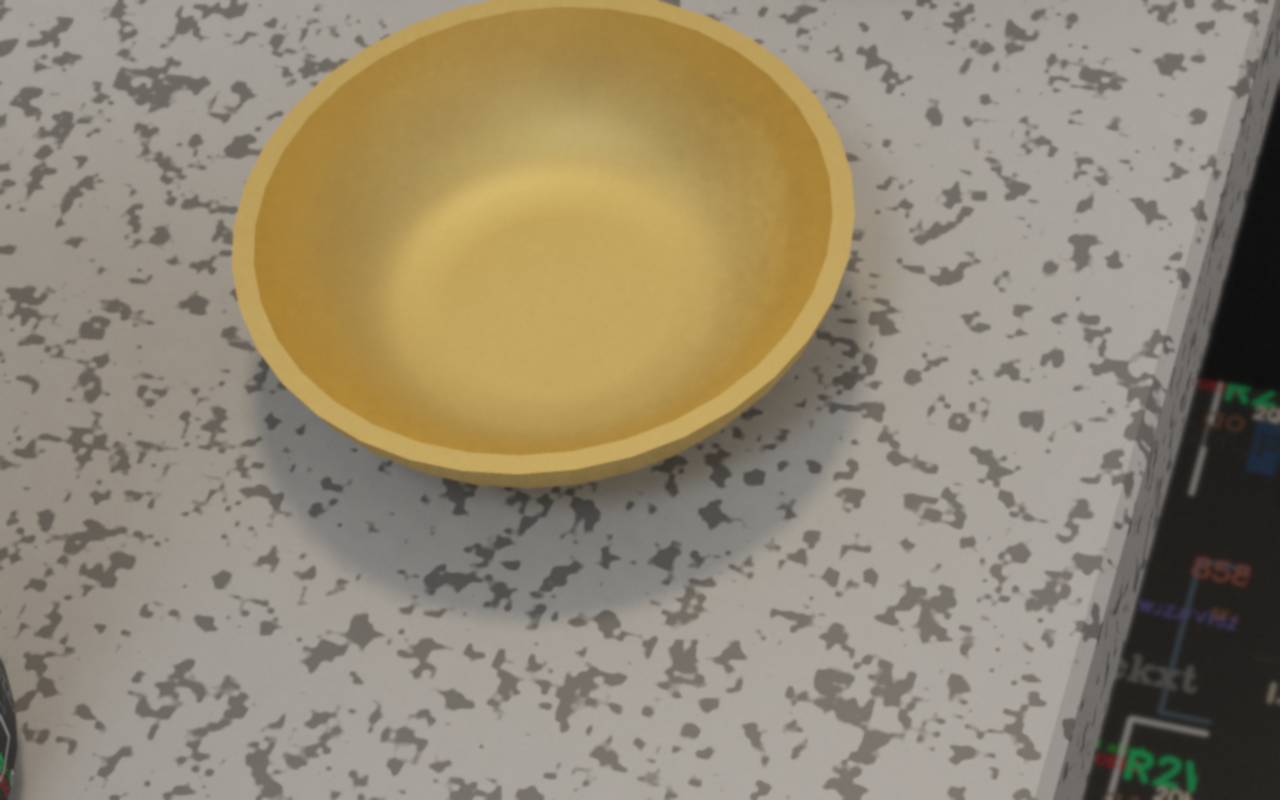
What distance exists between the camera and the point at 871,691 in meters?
0.49

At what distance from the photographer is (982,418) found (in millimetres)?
519

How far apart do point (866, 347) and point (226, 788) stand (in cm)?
10.9

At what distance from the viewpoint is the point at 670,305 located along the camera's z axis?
0.53 m

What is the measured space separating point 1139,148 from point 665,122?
0.07m

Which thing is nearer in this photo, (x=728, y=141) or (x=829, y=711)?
(x=829, y=711)

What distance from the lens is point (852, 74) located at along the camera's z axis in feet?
1.83

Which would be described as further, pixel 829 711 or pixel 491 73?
pixel 491 73

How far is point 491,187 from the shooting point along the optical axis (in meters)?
0.55

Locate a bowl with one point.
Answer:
[544,238]

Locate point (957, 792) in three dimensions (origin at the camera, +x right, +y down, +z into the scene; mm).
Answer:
(40, 50, 483)

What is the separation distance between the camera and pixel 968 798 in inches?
19.00

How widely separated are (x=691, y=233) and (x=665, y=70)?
0.95 inches

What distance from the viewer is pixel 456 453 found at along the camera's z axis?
0.49 metres

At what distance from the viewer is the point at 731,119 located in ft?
1.77

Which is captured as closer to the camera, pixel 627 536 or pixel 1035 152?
pixel 627 536

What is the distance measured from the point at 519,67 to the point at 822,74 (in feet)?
0.15

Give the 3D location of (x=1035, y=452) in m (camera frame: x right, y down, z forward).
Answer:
(0.054, 0.007, 0.514)
